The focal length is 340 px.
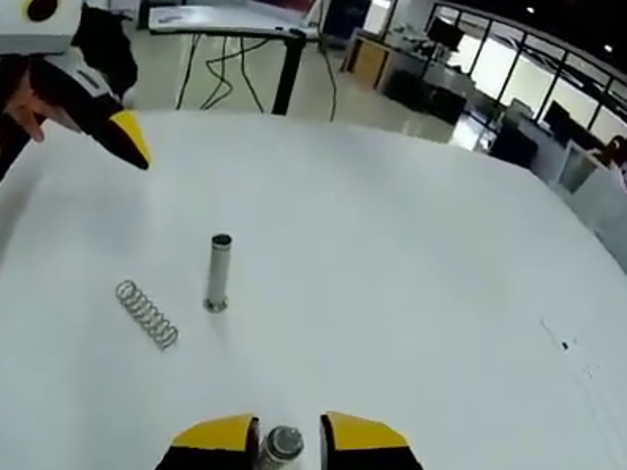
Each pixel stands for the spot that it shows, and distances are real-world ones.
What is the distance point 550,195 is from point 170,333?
1003 mm

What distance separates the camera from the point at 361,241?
0.320 metres

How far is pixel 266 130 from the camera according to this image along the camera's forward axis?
18.66 inches

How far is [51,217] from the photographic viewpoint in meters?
0.230

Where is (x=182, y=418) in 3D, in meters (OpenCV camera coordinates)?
(-0.068, 0.097, 0.149)

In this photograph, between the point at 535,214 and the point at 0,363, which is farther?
the point at 535,214

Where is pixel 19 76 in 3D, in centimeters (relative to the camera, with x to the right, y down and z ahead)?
(-20.9, -12.9, 15.5)

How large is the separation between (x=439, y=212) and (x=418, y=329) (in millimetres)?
217

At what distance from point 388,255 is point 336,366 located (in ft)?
0.460

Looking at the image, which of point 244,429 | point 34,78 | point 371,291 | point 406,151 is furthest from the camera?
point 406,151

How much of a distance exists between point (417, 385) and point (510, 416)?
94mm

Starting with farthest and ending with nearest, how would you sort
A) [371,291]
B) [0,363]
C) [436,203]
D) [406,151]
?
[406,151] → [436,203] → [371,291] → [0,363]

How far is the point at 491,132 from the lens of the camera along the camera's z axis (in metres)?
4.635

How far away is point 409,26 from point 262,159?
6002mm

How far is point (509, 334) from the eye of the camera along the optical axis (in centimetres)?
27.8

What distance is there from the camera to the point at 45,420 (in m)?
0.115

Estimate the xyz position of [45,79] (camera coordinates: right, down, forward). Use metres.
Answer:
(-0.181, -0.117, 0.160)

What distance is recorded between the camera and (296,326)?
0.221 metres

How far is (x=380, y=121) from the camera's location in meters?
3.643

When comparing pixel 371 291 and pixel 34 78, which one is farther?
pixel 371 291

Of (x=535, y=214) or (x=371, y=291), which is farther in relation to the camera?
(x=535, y=214)

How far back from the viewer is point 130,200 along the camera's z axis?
0.903ft

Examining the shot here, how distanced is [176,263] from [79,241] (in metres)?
0.086
